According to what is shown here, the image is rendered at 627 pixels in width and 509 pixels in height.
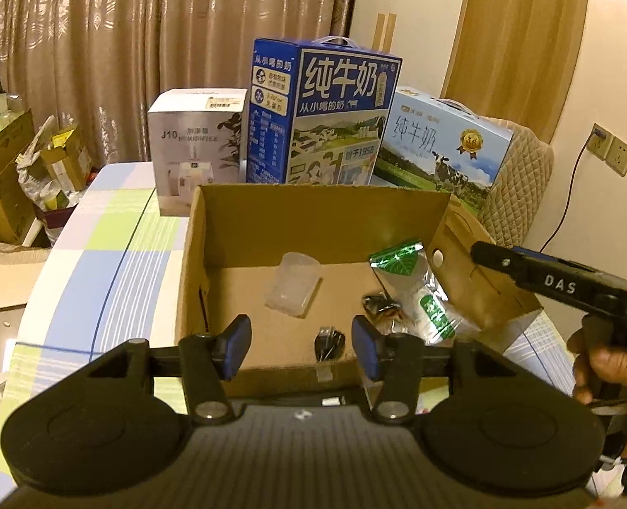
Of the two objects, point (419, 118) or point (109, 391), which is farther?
point (419, 118)

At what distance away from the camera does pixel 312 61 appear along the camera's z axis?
313 mm

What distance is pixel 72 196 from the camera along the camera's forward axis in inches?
30.91

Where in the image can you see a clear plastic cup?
[293, 284]

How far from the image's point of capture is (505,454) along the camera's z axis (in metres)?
0.041

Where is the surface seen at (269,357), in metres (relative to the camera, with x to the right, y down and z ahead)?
(-0.046, 0.111, 0.319)

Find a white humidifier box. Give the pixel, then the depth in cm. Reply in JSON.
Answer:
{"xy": [195, 150], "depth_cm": 39.2}

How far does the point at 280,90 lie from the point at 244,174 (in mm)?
157

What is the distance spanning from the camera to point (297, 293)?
36.7 centimetres

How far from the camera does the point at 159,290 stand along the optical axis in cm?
35.6

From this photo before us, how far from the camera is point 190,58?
109.3 centimetres

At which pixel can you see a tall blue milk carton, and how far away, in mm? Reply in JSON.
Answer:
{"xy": [332, 117], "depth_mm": 393}

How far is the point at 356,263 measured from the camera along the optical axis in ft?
1.464

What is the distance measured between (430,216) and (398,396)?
0.384 meters

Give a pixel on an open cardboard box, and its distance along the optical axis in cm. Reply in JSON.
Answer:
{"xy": [311, 212], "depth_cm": 36.3}

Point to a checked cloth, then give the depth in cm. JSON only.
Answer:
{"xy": [104, 241], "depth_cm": 39.3}

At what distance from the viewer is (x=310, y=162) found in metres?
0.422

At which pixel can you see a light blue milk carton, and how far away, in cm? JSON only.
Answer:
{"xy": [440, 146], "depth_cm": 54.8}

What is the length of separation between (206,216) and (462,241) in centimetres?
32.0

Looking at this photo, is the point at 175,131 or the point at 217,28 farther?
the point at 217,28

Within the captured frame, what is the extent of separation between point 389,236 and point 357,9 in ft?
3.823

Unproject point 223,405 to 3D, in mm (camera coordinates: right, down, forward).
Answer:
(-20, 34, 62)

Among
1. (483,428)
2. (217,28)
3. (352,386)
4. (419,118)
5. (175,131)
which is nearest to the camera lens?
(483,428)
